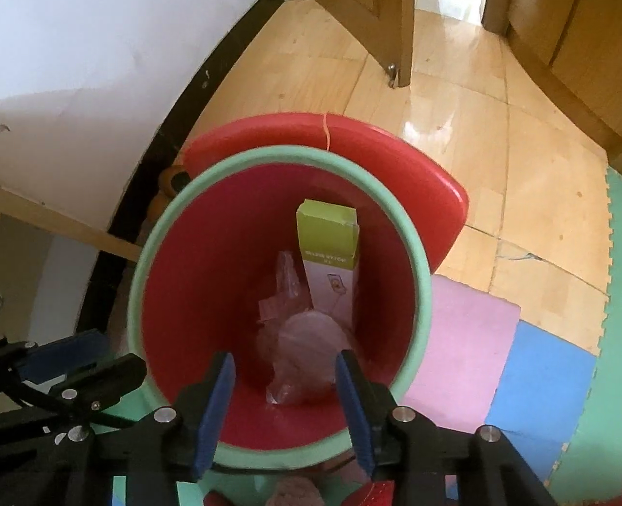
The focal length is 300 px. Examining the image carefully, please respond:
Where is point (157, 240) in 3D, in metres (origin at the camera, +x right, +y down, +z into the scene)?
(-0.137, -0.014, 0.243)

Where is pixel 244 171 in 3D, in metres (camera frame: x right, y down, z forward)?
(-0.056, -0.071, 0.250)

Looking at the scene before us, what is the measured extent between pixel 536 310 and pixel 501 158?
420mm

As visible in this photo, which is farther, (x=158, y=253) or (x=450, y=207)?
(x=158, y=253)

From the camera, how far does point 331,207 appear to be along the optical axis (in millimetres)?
249

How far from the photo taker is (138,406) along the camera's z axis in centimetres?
65.9

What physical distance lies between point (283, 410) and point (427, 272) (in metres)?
0.222

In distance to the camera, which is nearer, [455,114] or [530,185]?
[530,185]

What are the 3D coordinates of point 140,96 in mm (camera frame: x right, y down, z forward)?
(-472, -465, 673)

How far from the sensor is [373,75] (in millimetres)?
841

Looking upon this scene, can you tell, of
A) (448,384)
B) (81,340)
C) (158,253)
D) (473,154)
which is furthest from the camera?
(473,154)

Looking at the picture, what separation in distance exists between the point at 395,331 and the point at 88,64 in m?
0.850

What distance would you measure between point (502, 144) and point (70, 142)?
1.158 meters

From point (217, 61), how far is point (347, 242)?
100.5 centimetres

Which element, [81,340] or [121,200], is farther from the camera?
[121,200]

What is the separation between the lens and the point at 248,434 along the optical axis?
0.203m

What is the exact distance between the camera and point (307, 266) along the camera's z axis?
0.996 ft

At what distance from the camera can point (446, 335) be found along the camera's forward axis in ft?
1.985

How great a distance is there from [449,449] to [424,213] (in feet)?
0.663

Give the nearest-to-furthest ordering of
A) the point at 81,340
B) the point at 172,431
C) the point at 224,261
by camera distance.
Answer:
the point at 172,431 < the point at 81,340 < the point at 224,261

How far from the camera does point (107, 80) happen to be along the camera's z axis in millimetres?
549

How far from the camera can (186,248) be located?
0.913 feet

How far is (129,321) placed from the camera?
0.708 feet
